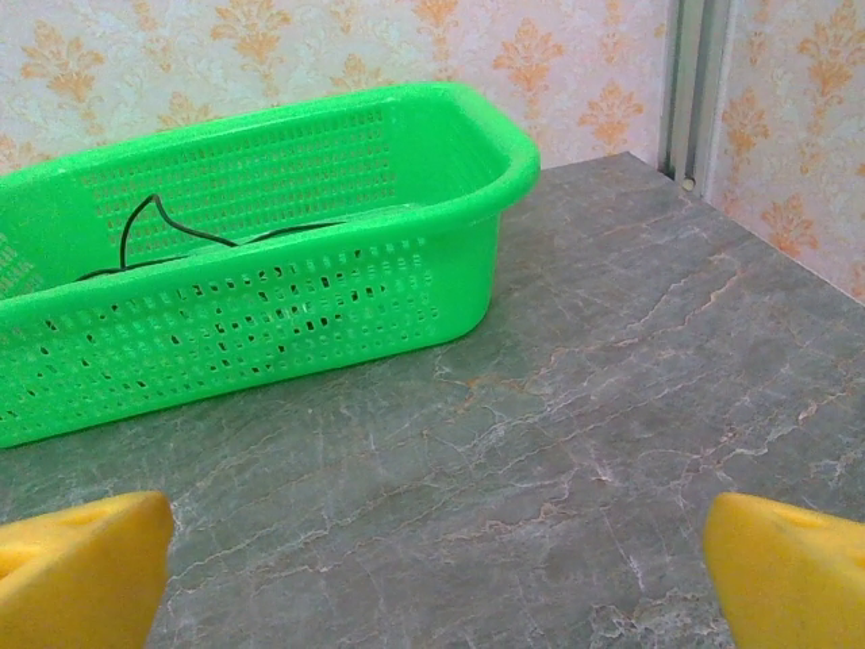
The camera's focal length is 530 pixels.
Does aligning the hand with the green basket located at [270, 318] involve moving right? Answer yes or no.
no
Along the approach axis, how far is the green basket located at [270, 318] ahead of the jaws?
~6.3 in
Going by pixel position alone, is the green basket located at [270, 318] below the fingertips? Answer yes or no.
no
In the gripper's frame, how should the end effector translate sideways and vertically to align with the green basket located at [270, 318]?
3.2 in to the left, then 1.5 in down
